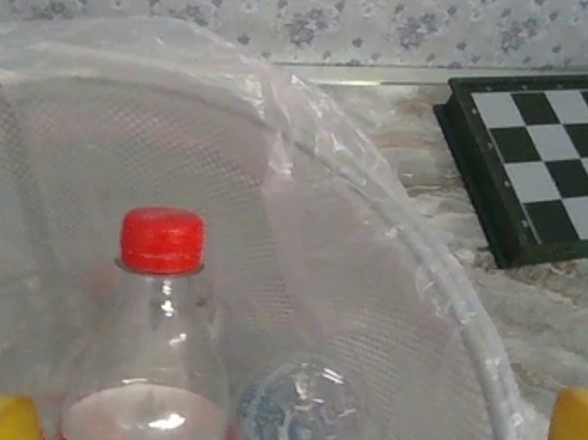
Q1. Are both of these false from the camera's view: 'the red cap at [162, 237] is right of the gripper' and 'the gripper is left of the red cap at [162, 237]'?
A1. yes

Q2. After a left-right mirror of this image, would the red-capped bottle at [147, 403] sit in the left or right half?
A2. right

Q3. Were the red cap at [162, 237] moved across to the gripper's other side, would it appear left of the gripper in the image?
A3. no

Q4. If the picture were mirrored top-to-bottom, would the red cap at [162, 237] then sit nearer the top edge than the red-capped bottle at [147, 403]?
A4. no

